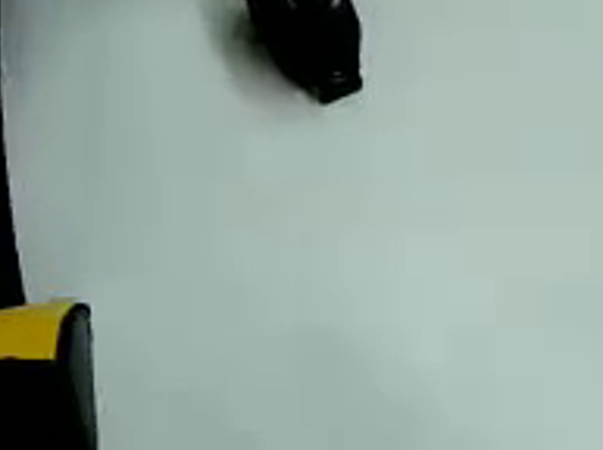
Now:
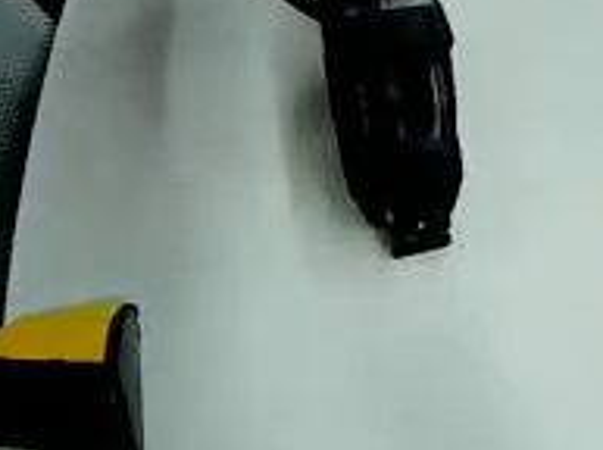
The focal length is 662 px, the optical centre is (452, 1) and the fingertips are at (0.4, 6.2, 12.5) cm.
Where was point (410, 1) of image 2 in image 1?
out of view
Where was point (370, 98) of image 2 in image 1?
out of view
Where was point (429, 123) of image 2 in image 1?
out of view
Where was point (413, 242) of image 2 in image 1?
[334, 87]
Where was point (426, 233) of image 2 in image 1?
[342, 79]
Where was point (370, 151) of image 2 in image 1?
[292, 24]
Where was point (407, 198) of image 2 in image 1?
[324, 56]
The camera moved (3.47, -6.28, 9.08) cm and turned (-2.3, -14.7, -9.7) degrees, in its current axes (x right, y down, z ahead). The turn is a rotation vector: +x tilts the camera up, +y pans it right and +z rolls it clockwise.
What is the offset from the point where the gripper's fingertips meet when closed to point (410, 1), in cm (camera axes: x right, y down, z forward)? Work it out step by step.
In image 1: out of view, so can't triangulate
Estimated depth: about 22.7 cm
Right of the camera = (x - centre x) * depth / focal length = (410 - 452) * 22.7 / 662 = -1.4 cm
Down from the camera = (y - centre y) * depth / focal length = (1 - 1) * 22.7 / 662 = 0.0 cm
Offset = (right, down, depth) - fingertips = (-1.4, 0.0, 22.7) - (0.4, 6.2, 12.5) = (-1.8, -6.2, 10.2) cm
Would the fingertips close on that exact spot? no
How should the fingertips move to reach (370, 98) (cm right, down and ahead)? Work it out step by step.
In image 1: out of view, so can't triangulate
Estimated depth: about 22.4 cm
Right of the camera = (x - centre x) * depth / focal length = (370 - 452) * 22.4 / 662 = -2.8 cm
Down from the camera = (y - centre y) * depth / focal length = (98 - 1) * 22.4 / 662 = 3.3 cm
Offset = (right, down, depth) - fingertips = (-2.8, 3.3, 22.4) - (0.4, 6.2, 12.5) = (-3.2, -2.9, 9.9) cm
Would the fingertips close on that exact spot? no
